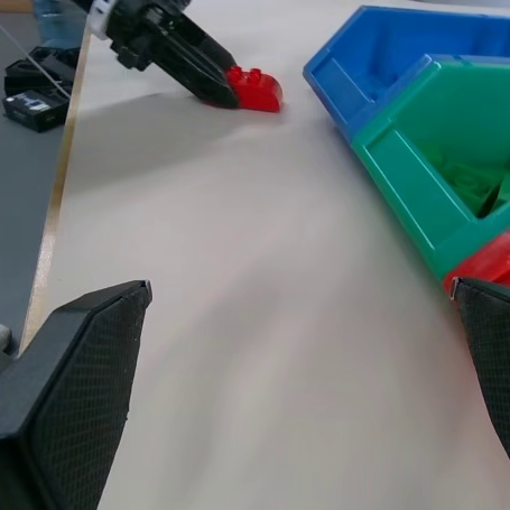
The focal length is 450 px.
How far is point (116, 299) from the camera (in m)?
0.083
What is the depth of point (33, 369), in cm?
6.2
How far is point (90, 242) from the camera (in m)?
0.222
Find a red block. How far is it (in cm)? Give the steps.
Pixel: (258, 90)
Edge pixels: (231, 86), (282, 92)
Size in pixels = sqrt((282 - 231)**2 + (92 - 86)**2) = 51 px
Real size ~ 3.9 cm
Distance = focal length * real size / size in pixels = 450 * 3.9 / 51 = 34.4 cm
